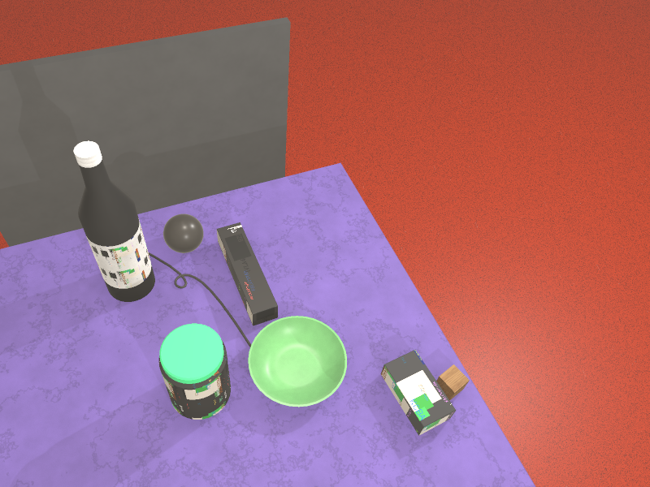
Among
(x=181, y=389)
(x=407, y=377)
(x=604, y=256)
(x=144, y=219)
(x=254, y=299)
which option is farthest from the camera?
(x=604, y=256)

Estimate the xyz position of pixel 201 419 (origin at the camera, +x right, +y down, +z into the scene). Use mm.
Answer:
(-176, 250, 825)

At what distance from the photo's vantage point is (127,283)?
89.7 centimetres

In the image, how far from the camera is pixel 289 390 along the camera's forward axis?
2.834 ft

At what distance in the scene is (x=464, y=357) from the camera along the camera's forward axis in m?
1.625

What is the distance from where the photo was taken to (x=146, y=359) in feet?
2.888

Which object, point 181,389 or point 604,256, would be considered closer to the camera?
point 181,389

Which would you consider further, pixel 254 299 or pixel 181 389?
pixel 254 299

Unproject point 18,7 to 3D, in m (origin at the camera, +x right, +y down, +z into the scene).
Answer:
(-1.292, -0.994, 2.448)

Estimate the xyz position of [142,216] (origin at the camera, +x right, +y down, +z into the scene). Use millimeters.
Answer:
(-328, -49, 1044)

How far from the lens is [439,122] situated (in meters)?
2.221

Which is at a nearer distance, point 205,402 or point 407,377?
point 205,402

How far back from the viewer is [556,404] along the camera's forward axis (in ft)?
5.123

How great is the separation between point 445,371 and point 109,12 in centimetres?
227.7

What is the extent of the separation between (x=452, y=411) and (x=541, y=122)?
68.23 inches

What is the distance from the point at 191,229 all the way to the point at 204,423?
313 millimetres

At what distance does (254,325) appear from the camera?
3.042ft

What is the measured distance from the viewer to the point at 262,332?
2.916 ft

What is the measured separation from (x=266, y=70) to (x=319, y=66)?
3.637ft

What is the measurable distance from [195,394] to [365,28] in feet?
7.100

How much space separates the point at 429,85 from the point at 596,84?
728 millimetres

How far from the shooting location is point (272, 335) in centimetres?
90.2

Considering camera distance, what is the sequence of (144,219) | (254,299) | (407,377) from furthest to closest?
(144,219) → (254,299) → (407,377)
